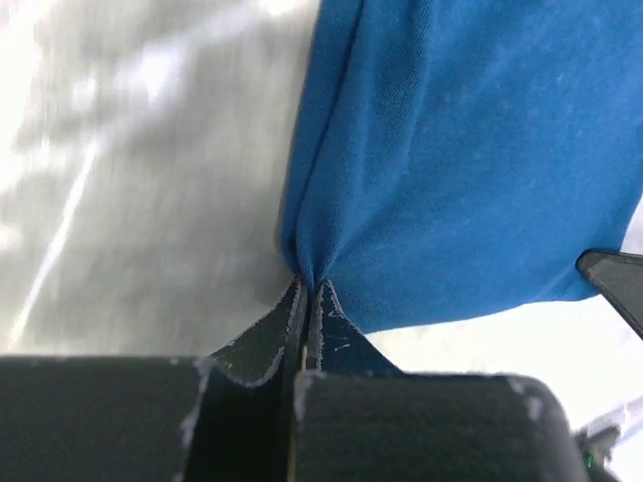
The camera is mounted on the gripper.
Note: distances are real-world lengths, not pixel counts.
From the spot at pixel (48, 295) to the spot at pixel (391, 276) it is 120 mm.
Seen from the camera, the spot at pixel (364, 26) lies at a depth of 128 mm.
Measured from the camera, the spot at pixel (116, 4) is 97 mm away.
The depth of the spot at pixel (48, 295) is 117 mm.
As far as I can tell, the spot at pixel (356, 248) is 160 mm from the camera.
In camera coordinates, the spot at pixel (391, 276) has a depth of 179 mm.
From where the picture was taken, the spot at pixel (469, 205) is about 183 mm away.
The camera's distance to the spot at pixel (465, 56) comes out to 152 mm.
